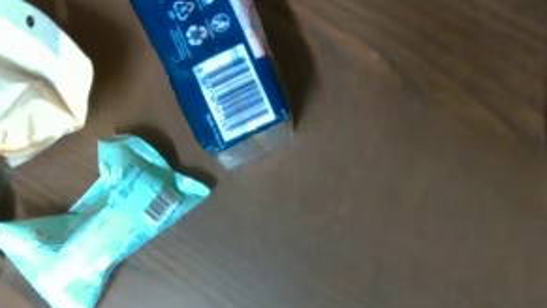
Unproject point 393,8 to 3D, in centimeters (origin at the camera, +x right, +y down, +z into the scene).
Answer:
(7.5, -9.3, 41.5)

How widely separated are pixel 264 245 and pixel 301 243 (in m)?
0.024

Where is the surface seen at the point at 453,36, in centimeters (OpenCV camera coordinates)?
(11.2, -7.3, 41.2)

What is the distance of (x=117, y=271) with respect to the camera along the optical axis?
400 millimetres

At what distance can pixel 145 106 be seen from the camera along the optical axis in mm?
414

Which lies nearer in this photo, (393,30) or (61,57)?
(61,57)

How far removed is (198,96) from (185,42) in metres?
0.032

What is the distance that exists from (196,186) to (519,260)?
0.205m

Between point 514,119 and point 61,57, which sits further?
point 514,119

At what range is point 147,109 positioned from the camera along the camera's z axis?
0.414 meters

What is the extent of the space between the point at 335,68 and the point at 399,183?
8.5 cm

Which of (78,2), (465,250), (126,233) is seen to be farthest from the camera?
(78,2)

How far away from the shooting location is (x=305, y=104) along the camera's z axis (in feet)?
1.345

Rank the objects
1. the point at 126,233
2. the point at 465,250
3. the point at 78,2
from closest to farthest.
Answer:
the point at 126,233, the point at 465,250, the point at 78,2

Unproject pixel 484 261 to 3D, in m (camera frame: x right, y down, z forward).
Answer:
(0.128, 0.068, 0.393)

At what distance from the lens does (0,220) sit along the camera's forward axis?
0.406 meters

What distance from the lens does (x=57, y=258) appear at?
35.7 cm

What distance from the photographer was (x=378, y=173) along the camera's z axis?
1.320 feet

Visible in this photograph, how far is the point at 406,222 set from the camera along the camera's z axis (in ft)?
1.305

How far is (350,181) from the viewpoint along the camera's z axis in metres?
0.403

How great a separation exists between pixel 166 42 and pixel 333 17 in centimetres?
12.4

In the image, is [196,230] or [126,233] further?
[196,230]

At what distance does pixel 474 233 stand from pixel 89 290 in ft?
0.798
